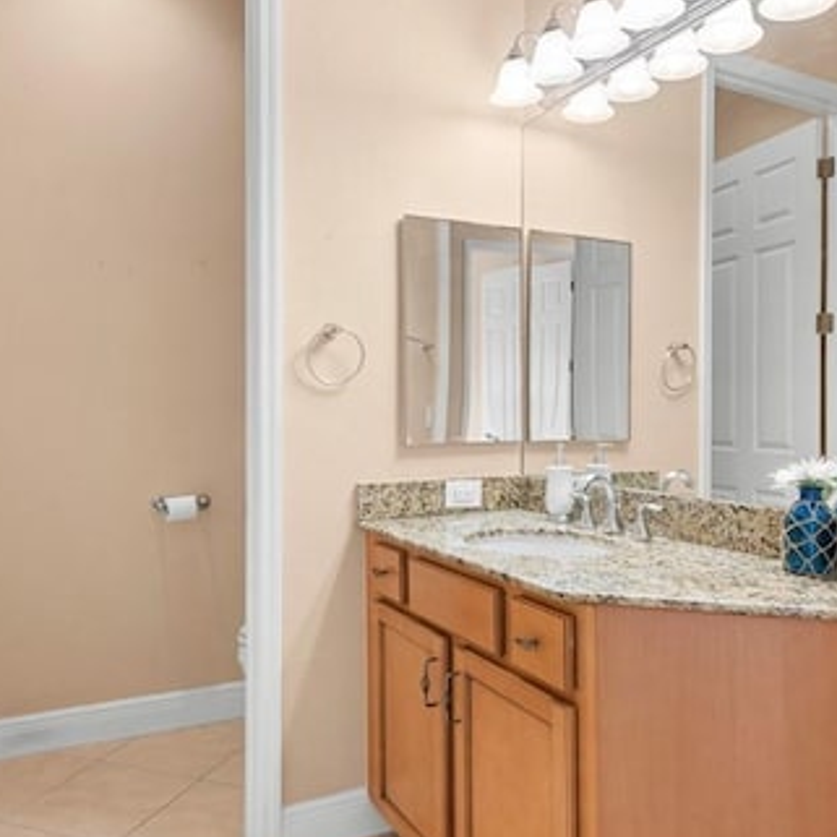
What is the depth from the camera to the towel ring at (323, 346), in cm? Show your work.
Opposite edges: (332, 322), (332, 392)
Real size parallel to the image plane ≈ 18.2 cm
Size in the image = 392 − 322 = 70 px
Focal length ≈ 830 px
Distance from the camera = focal length × real size / size in the image = 830 × 18.2 / 70 = 215.8 cm
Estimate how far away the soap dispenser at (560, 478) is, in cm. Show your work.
Opposite edges: (560, 442), (560, 522)
Real size parallel to the image plane ≈ 21.5 cm
Size in the image = 522 − 442 = 80 px
Distance from the camera = focal length × real size / size in the image = 830 × 21.5 / 80 = 223.1 cm
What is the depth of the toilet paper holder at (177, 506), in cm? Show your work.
Opposite edges: (152, 508), (210, 504)
Real size parallel to the image plane ≈ 20.7 cm
Size in the image = √((210 − 152)² + (508 − 504)²) = 58 px
Distance from the camera = focal length × real size / size in the image = 830 × 20.7 / 58 = 296.2 cm
